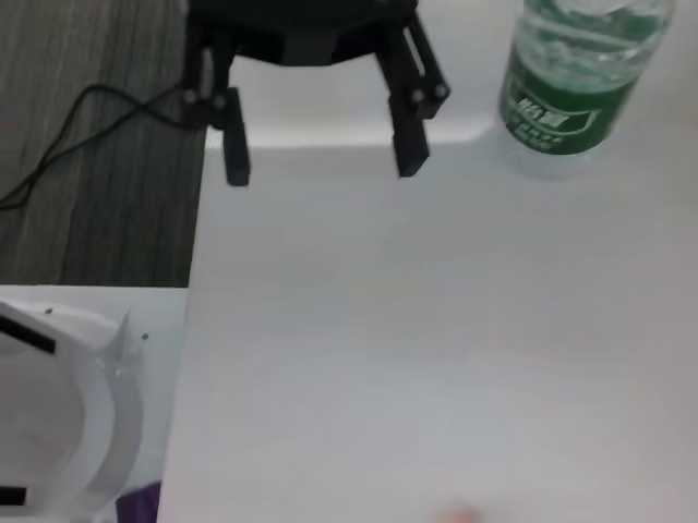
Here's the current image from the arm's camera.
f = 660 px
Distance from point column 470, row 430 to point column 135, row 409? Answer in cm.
61 centimeters.

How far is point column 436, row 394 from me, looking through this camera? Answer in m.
0.33 meters.

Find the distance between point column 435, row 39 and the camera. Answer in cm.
40 centimeters.

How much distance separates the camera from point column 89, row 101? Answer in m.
1.37 meters.

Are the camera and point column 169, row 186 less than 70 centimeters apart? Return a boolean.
False

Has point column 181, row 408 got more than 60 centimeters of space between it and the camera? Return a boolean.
False

